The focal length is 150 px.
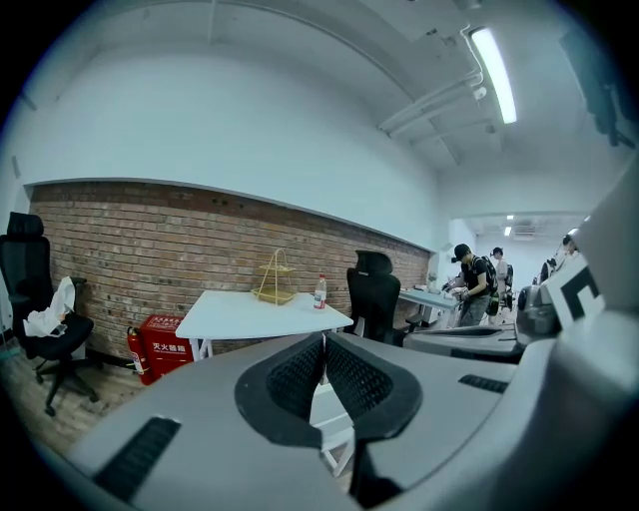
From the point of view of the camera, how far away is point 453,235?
7.228ft

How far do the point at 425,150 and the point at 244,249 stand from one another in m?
2.99

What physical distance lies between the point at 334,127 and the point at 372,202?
0.81 m

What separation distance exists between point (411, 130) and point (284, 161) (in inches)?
79.61

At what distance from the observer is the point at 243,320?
0.59 meters

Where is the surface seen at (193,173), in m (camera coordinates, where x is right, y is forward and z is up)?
(-0.781, 0.683, 0.520)

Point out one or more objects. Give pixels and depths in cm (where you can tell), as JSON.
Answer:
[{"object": "desk", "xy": [250, 311], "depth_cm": 69.7}, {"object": "chair", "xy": [328, 411]}]

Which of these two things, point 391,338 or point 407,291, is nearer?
point 391,338

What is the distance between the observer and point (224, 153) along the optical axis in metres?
0.76

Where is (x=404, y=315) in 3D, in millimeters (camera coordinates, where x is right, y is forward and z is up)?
(1318, 2136, -915)

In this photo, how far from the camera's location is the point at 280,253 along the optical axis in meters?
1.12

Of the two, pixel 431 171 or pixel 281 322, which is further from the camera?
pixel 431 171

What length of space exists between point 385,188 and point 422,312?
224.4 centimetres

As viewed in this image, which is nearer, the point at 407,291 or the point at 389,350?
the point at 389,350

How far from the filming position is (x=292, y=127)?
0.95 metres

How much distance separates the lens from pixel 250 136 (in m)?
0.82

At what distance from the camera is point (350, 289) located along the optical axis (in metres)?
1.23

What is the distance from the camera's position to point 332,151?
45.09 inches
